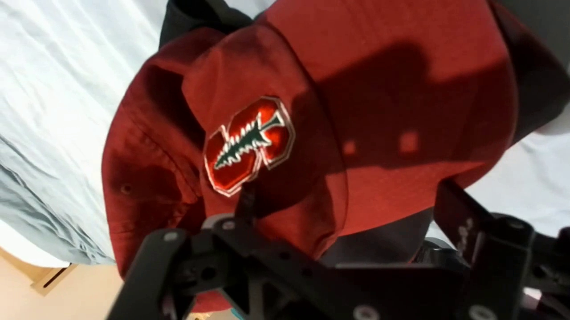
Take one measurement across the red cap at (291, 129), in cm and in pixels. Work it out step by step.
True size ≈ 21.4 cm
Endpoints: (106, 146), (515, 109)
Apparent size = √((515 − 106)² + (146 − 109)²) = 411 px
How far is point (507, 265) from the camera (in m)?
0.088
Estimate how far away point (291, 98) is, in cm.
14.5
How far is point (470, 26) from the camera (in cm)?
12.6
